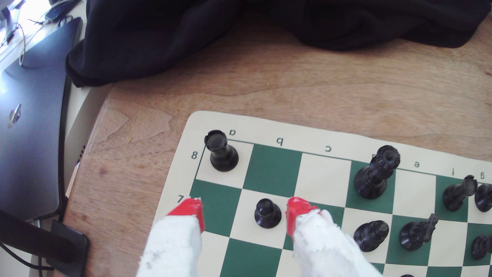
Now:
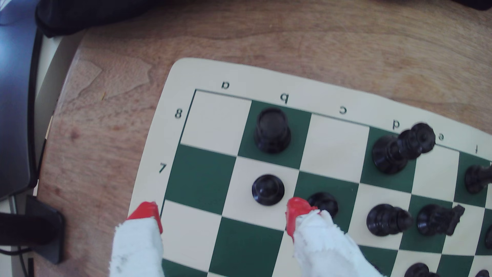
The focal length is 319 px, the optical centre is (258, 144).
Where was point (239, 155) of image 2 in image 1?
[244, 187]
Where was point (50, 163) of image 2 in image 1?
[79, 194]
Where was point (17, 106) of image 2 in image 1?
[46, 143]
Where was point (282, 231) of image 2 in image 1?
[280, 249]
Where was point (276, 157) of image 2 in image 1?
[274, 189]
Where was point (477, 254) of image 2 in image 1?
[464, 265]
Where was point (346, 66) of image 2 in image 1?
[330, 113]
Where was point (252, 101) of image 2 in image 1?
[254, 144]
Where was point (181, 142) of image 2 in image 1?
[196, 178]
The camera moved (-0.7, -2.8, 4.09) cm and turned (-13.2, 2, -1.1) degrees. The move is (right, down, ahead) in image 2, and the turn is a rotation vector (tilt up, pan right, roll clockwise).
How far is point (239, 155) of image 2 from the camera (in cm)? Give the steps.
Match in image 1: (244, 187)
Lens distortion: small
Corrected for the turn = (244, 187) rotated by (13.2, -2, 1.1) degrees = (233, 113)
Parallax in y = 113 - 155 = -42 px
Pixels from centre = 113 - 144 = -31 px
Depth = (focal length * move down - pixels from centre * move ahead) / parallax = (319 * (-2.8) - (-31) * 4.09) / (-42) = (-893.2 - (-126.79)) / (-42) = -766.41 / (-42) = 18.2 cm
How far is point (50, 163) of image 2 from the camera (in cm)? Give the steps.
Match in image 1: (79, 194)
Lens distortion: too large to triangulate
Depth ~ 19.5 cm
